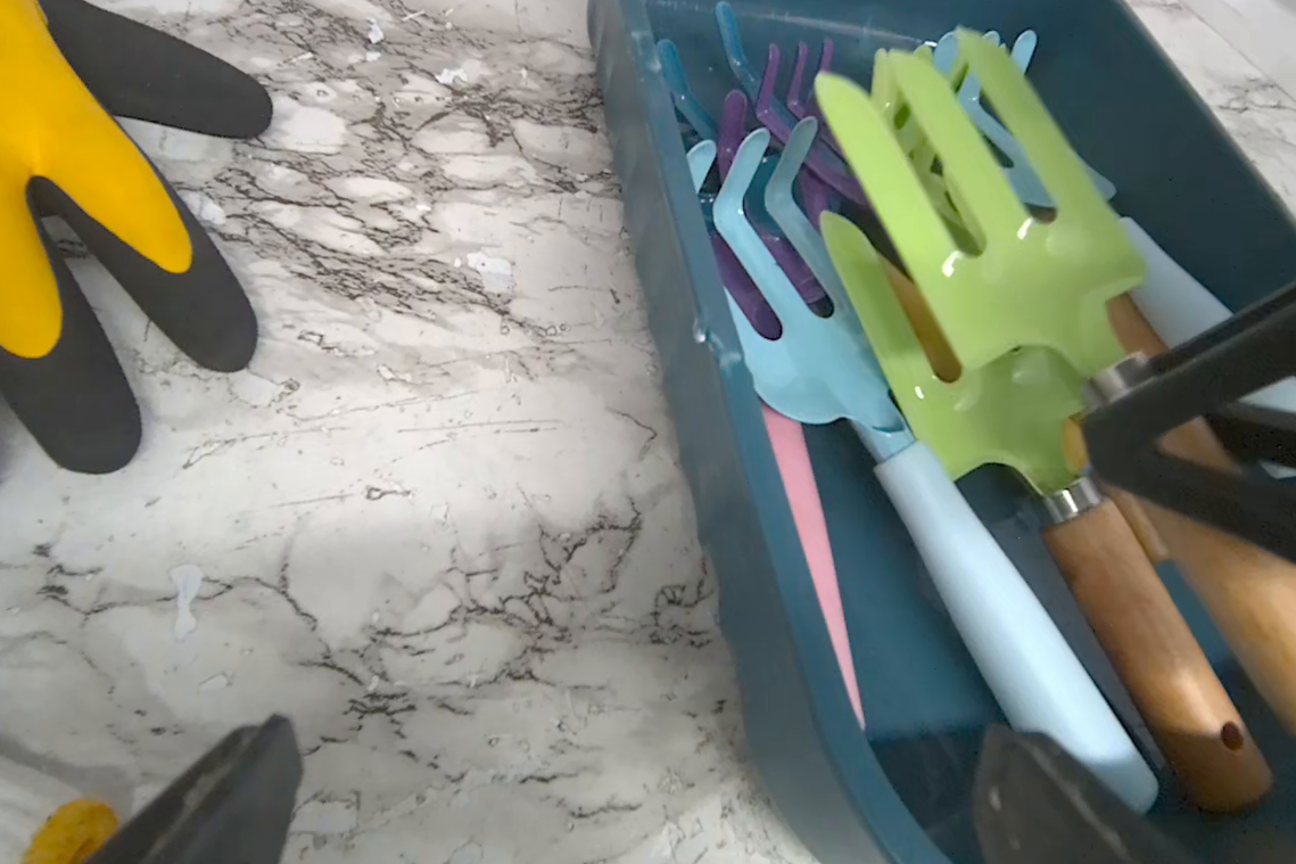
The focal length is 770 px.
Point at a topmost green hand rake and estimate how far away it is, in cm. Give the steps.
Position in the image: (1021, 276)
Endpoints: (901, 257), (1077, 157)
Size in pixels = √((1077 − 901)² + (257 − 157)²) = 202 px
Real size ≈ 6.1 cm
Distance = focal length × real size / size in pixels = 770 × 6.1 / 202 = 23.3 cm
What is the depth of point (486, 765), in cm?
17.9
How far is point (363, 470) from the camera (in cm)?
20.8
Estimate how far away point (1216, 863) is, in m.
0.160
